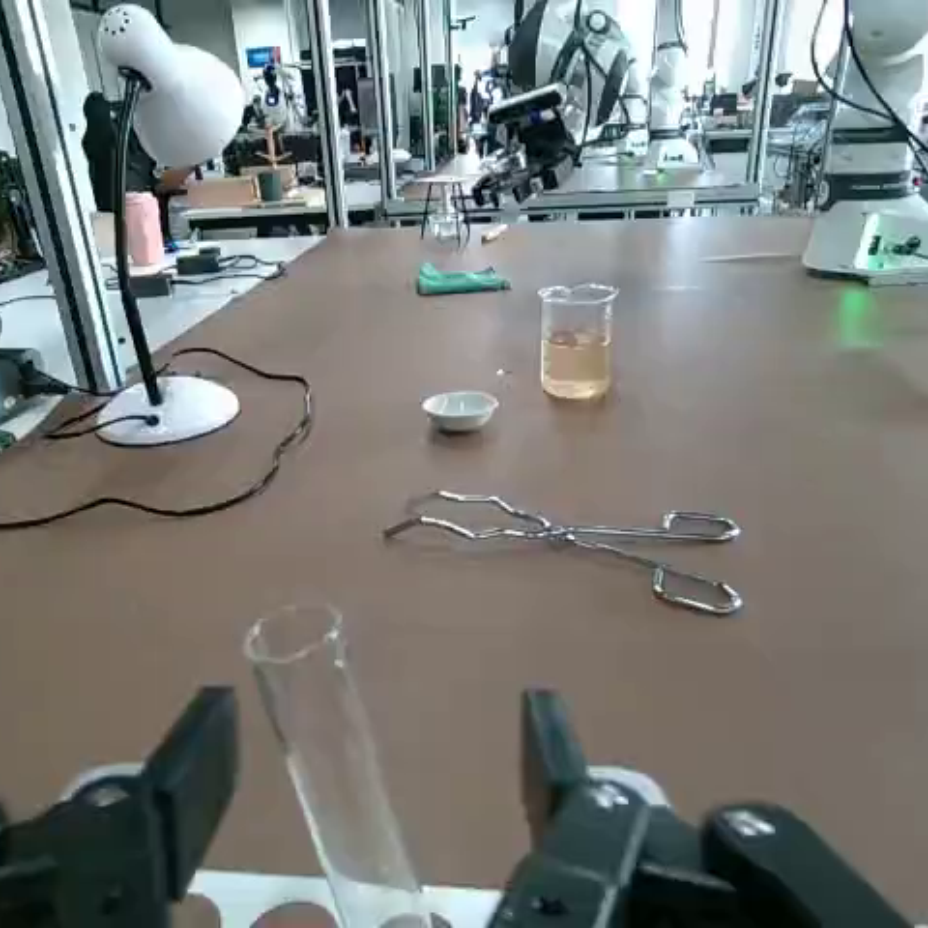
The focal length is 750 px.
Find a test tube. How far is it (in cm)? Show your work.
Position in the image: (296, 646)
Edge pixels: (295, 785), (376, 761)
Apparent size = √((376 − 295)² + (785 − 761)²) = 84 px
Physical size ≈ 1.6 cm
Depth = focal length × physical size / apparent size = 750 × 1.6 / 84 = 14.3 cm
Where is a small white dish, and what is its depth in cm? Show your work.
Position in the image: (464, 410)
Edge pixels: (426, 411), (495, 411)
Apparent size = 495 − 426 = 69 px
Physical size ≈ 6.2 cm
Depth = focal length × physical size / apparent size = 750 × 6.2 / 69 = 67.4 cm
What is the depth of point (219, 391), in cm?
78.3
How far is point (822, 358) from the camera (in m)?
0.805
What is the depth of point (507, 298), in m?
1.136
